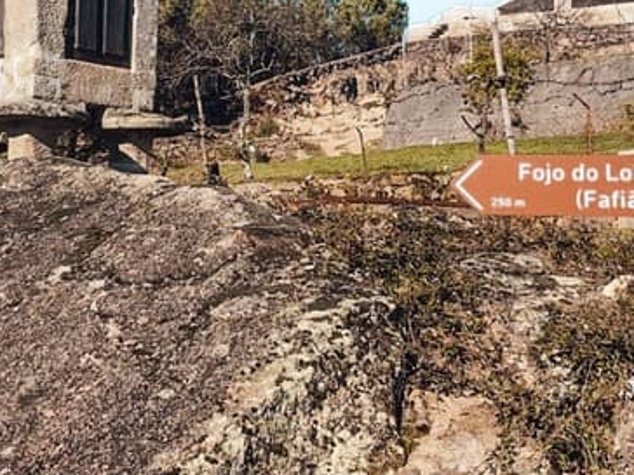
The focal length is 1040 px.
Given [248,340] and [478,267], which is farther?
[478,267]

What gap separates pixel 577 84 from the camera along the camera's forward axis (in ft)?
68.0

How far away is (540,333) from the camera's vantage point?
5.77 m

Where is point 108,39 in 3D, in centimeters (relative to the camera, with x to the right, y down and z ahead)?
(-202, -193, 987)

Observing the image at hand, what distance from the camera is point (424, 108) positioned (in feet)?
76.4

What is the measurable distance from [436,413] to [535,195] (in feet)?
4.79

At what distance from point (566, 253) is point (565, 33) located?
1878 cm

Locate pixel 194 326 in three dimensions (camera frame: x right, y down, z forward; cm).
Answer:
(-63, 45, 534)

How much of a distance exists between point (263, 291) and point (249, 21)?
2433 cm

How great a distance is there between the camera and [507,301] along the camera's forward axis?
19.6 feet

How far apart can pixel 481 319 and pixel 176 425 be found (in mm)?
1867

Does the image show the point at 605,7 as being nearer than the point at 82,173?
No

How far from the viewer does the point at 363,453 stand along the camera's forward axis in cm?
492

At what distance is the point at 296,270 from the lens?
5716 millimetres

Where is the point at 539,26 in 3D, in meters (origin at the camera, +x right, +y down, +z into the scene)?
(5.32, -5.13, 25.73)

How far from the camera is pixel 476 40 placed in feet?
83.3

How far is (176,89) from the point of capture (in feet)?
96.0

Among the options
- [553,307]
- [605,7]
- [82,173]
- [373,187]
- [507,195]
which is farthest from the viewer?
[605,7]

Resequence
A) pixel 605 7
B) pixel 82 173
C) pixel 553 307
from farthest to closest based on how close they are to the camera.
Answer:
pixel 605 7 > pixel 82 173 > pixel 553 307

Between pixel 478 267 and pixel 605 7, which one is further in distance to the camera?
pixel 605 7

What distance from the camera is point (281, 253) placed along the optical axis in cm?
594

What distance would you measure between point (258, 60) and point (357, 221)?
74.1 feet

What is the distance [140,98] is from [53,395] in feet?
18.6
